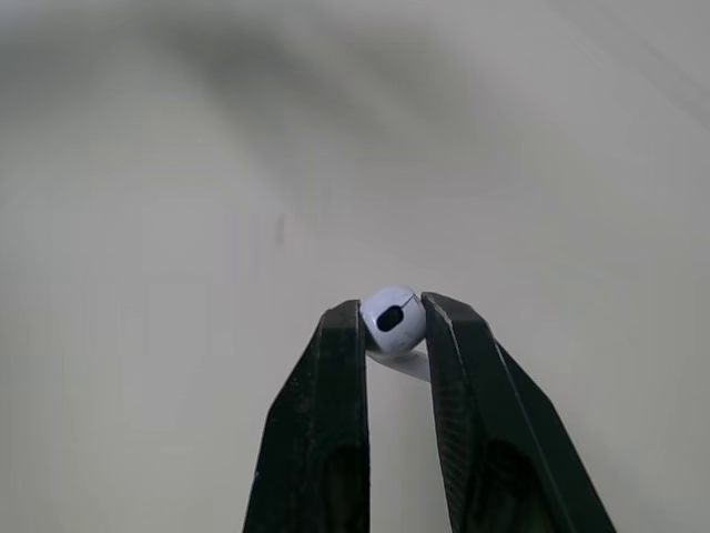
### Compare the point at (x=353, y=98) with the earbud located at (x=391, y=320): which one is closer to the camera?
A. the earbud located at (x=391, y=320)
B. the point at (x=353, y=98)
A

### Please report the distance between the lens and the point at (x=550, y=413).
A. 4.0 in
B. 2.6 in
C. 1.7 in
B

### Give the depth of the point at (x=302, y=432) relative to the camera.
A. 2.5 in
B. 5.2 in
A

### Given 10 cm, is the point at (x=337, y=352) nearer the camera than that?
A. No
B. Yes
B

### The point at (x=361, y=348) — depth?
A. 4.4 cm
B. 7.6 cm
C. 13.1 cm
B

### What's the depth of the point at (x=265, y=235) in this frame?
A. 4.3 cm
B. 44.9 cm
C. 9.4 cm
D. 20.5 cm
D

